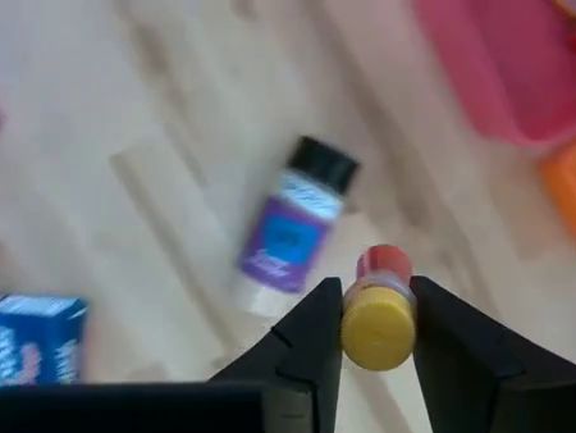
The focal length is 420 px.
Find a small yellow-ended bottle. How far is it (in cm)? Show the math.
Location: (379, 299)
Opposite edges: (344, 308), (415, 308)
Apparent size = 415 - 344 = 71 px
True size ≈ 1.5 cm
Distance from the camera = focal length · true size / apparent size = 420 · 1.5 / 71 = 8.9 cm
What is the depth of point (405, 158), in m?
0.295
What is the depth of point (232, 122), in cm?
28.1
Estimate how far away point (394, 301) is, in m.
0.087
